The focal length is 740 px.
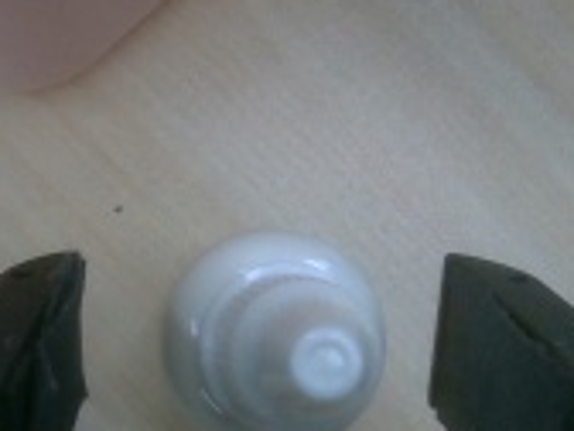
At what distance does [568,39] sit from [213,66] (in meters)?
0.075

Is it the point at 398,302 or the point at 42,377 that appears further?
the point at 398,302

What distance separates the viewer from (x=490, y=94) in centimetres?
16.5

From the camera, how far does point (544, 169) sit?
165 millimetres

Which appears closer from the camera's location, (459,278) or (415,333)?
(459,278)

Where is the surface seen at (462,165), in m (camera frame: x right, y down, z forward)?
(0.036, -0.010, 0.163)

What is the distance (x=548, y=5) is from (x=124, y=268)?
10.5 centimetres

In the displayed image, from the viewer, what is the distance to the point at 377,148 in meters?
0.160

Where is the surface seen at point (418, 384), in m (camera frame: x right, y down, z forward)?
(0.027, 0.035, 0.158)

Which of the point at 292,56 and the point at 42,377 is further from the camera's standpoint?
the point at 292,56

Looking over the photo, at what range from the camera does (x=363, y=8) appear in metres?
0.162

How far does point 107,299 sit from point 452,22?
0.093m

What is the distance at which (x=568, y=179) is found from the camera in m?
0.166

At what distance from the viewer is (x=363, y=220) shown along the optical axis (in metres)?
0.159

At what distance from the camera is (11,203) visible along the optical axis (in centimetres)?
14.9

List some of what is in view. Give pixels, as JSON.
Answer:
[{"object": "small white bottle", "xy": [278, 343]}]

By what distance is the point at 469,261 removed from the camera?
4.15 inches

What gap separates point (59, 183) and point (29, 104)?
1.8 centimetres
